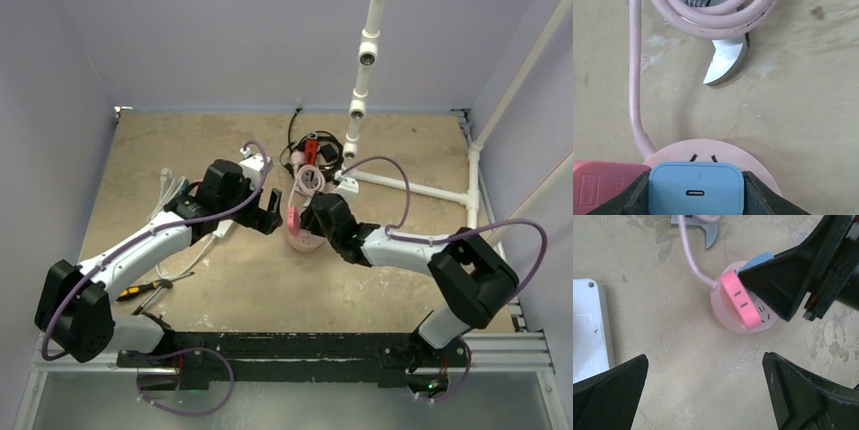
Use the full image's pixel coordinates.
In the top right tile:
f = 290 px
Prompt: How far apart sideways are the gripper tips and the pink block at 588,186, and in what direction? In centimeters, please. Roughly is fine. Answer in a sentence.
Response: The left/right displacement of the pink block at 588,186 relative to the tool tip is 5 cm to the left.

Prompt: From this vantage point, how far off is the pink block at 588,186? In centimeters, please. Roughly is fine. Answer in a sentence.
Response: The estimated depth of the pink block at 588,186 from the camera is 13 cm.

